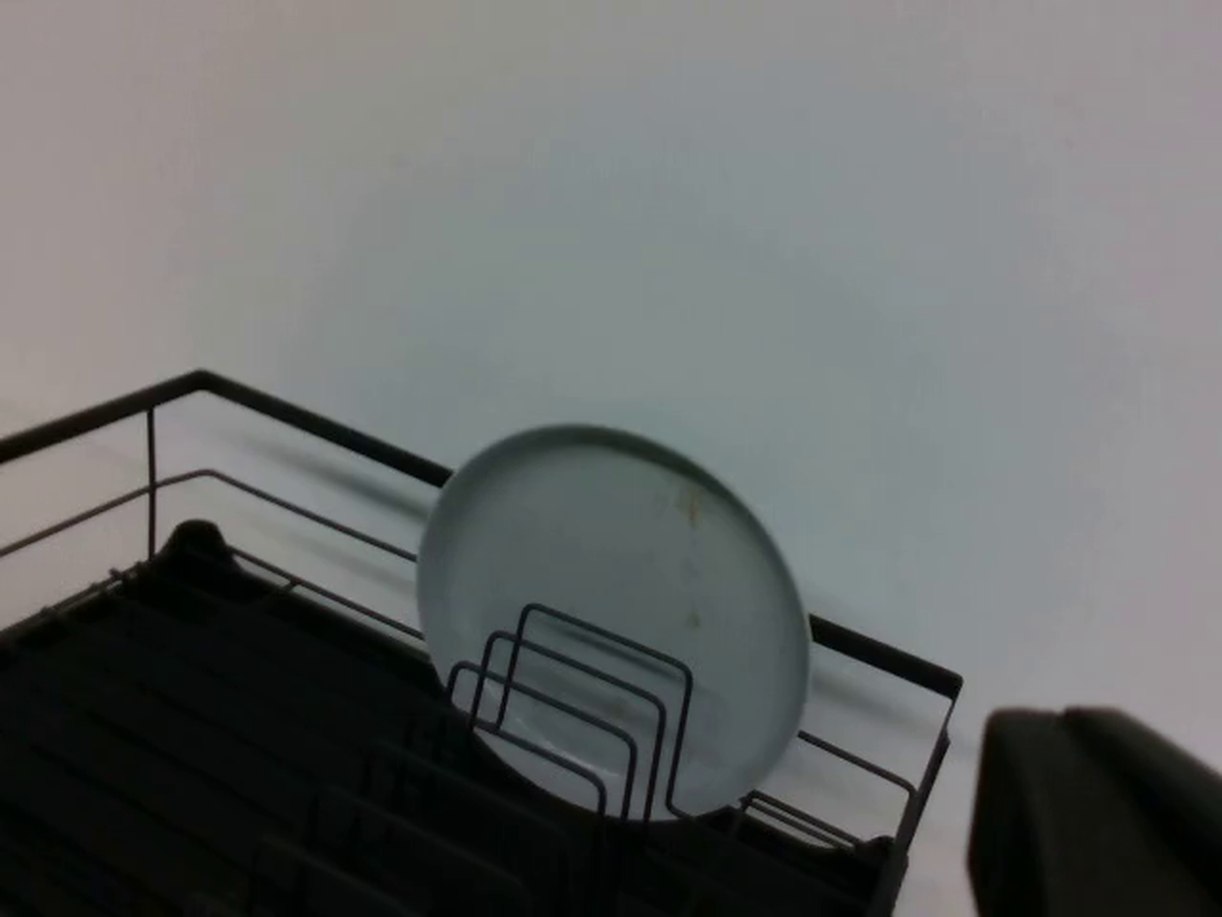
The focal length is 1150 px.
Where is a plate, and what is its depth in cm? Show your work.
Pixel: (592, 524)
Edges: (485, 452), (746, 793)
Apparent size = sqrt((746 - 485)^2 + (793 - 452)^2) = 429 px
Physical size ≈ 19.3 cm
Depth = focal length * physical size / apparent size = 1150 * 19.3 / 429 = 51.7 cm
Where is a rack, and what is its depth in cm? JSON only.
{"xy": [222, 746], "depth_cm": 52.2}
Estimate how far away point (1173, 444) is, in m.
0.493
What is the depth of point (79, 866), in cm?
45.1
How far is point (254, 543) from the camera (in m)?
0.701
